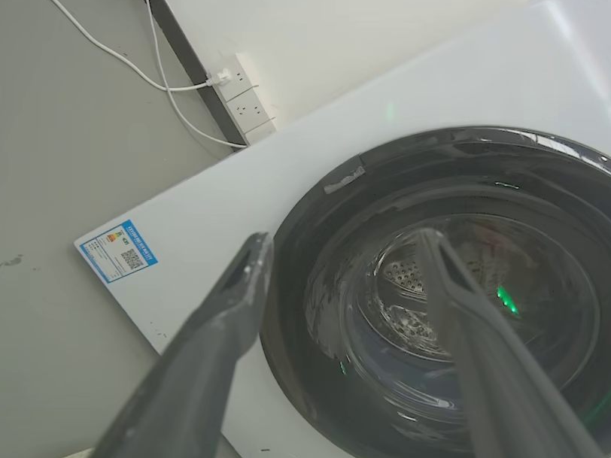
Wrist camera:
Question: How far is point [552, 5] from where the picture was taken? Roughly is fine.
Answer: The camera is 30 centimeters from point [552, 5].

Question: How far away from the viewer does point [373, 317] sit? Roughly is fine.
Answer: Estimated at 52 centimeters.

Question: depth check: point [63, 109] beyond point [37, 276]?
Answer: Yes.

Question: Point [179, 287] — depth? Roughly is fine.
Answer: Close to 58 centimeters.

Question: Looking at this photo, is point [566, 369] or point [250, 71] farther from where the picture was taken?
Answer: It would be point [250, 71].

